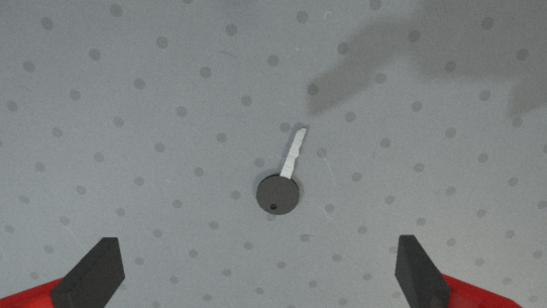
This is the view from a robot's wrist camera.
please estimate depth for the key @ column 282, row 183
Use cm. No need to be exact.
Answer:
19 cm
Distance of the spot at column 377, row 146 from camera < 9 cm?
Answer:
Nope
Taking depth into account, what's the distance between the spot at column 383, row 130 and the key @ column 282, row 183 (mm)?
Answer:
66 mm
